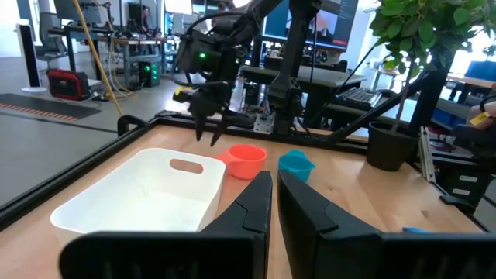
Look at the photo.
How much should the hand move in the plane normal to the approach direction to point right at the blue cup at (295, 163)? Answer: right: 8.5cm / down: 16.9cm
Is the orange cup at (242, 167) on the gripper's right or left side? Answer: left
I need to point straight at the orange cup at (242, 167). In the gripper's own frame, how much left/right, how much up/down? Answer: left: 2.7cm / down: 16.1cm
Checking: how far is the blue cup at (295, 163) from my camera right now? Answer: 53.2cm
